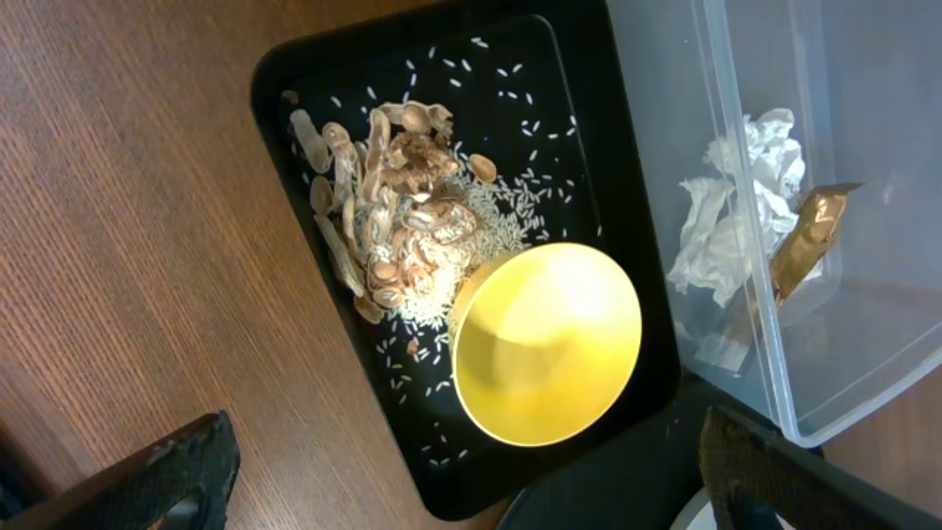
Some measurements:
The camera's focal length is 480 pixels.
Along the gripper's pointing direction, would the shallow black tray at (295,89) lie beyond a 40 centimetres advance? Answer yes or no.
No.
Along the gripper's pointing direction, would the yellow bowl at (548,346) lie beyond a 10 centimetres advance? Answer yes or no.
Yes.
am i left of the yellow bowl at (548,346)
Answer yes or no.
Yes.
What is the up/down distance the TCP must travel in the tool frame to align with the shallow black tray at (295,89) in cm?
Up: 4.7 centimetres.
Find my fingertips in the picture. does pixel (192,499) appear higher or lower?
Lower.
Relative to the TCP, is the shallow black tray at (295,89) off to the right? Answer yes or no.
No.
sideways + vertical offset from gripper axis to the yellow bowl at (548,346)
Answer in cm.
Right: 4.9 centimetres and down: 11.2 centimetres.
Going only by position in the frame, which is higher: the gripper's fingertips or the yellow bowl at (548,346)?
The yellow bowl at (548,346).
